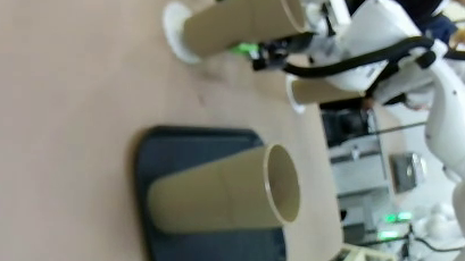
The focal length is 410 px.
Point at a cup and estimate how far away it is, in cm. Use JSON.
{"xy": [246, 191], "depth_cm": 38.9}
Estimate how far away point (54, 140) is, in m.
0.35
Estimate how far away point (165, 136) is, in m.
0.50
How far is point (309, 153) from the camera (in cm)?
98.3
